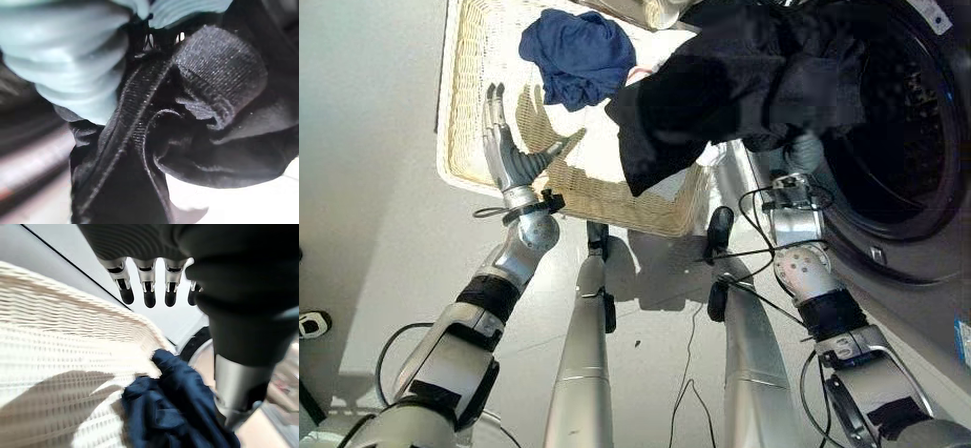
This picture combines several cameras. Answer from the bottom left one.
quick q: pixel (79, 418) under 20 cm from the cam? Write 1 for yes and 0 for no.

1

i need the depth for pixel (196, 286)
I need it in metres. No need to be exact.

0.15 m, roughly.

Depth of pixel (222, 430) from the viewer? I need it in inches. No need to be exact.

It's 5 in away.

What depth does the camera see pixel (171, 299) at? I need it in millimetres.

About 166 mm.

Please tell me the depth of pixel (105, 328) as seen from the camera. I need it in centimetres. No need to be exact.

Estimated at 26 cm.

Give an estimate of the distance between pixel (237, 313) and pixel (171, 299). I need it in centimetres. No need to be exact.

It comes to 12 cm.

